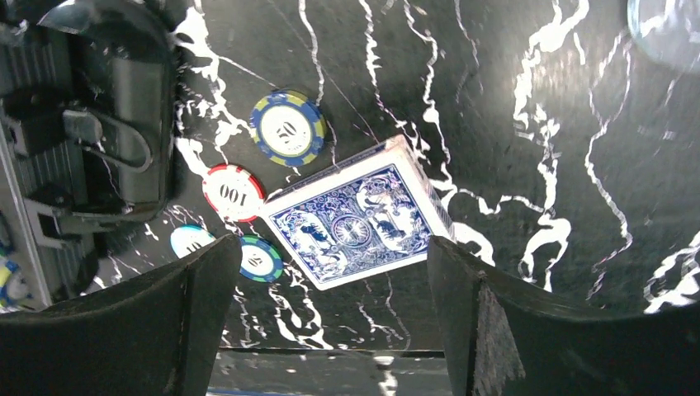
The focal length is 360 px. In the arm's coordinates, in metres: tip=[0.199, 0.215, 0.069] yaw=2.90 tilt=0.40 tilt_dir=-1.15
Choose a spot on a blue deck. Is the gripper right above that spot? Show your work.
Blue deck: at (364, 223)
Spot straight below the gripper: (353, 196)
Error right in the image ≈ 0.005 m
Error up in the image ≈ -0.016 m
Image right, in the arm's axes = (cos(yaw), sin(yaw)) = (cos(2.90), sin(2.90)) = (-0.971, 0.239)
Image up, in the arm's axes = (-sin(yaw), cos(yaw)) = (-0.239, -0.971)
Move = error right × image right + error up × image up = 0.005 × (-0.971, 0.239) + (-0.016) × (-0.239, -0.971) = (-0.001, 0.017) m
Goal = tip + move = (0.199, 0.215) + (-0.001, 0.017) = (0.198, 0.232) m
Length of the move = √((-0.001)² + 0.017²) = 0.017 m
Lined up (within 0.02 m)? 0.017 < 0.02, so yes
